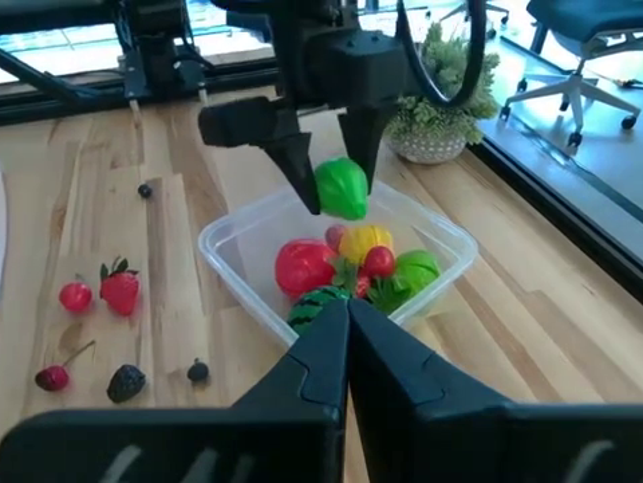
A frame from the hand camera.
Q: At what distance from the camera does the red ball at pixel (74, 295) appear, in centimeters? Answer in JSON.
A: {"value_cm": 36.4}
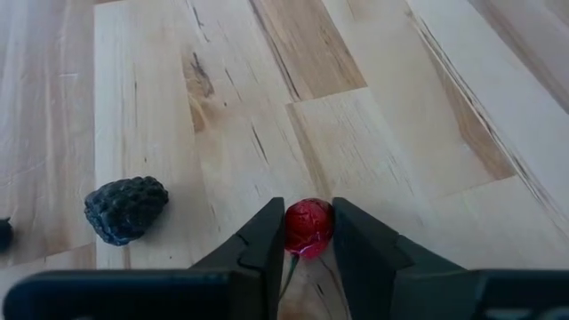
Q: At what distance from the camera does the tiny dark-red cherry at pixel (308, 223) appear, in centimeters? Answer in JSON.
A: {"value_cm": 9.9}
